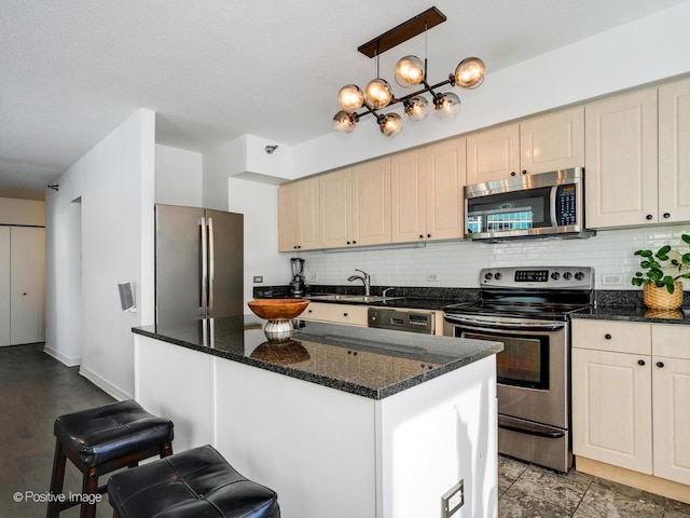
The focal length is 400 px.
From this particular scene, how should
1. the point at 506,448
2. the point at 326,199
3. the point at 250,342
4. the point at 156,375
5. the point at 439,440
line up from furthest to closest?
the point at 326,199 > the point at 506,448 > the point at 156,375 > the point at 250,342 > the point at 439,440

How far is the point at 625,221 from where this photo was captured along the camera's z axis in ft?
7.90

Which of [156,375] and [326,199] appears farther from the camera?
[326,199]

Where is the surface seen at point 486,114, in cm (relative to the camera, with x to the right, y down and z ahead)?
(104, -106, 292)

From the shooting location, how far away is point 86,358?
4668 millimetres

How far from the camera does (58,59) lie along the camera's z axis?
264cm

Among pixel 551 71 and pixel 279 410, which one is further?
pixel 551 71

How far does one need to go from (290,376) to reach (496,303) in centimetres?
232

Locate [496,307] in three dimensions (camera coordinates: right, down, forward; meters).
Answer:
(1.11, 0.35, 2.91)

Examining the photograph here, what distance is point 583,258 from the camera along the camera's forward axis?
2.84 m

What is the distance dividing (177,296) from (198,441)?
6.75 feet

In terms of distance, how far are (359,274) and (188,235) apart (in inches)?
71.2

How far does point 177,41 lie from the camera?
2469 millimetres

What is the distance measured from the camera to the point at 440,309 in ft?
9.76

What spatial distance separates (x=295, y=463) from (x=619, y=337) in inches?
76.3

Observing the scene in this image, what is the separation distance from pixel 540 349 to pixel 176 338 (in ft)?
6.84

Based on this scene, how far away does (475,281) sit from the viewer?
3.40 m

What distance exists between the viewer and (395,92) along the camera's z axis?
10.6 ft

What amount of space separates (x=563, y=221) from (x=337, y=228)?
217cm

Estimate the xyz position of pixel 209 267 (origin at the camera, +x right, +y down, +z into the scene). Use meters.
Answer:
(-1.28, 0.08, 3.76)

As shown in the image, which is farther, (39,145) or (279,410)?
(39,145)

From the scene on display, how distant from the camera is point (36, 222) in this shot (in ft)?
23.6

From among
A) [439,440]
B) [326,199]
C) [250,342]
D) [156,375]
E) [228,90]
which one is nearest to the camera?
[439,440]
